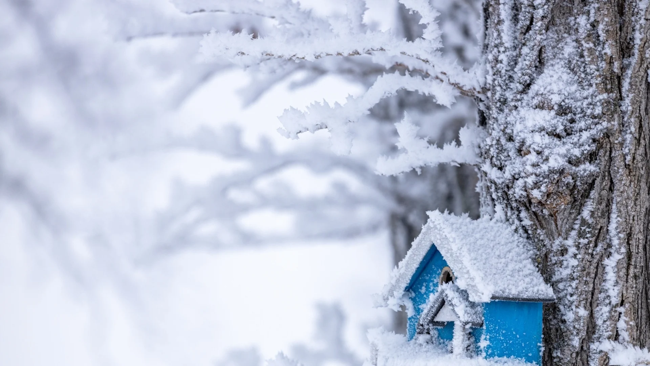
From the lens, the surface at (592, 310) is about 83.5 centimeters away.
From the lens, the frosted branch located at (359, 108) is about 90.1 centimeters away.
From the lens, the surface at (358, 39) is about 89.3 centimeters away.
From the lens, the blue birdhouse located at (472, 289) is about 79.4 centimeters away.
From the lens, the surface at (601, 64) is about 83.2 centimeters away.
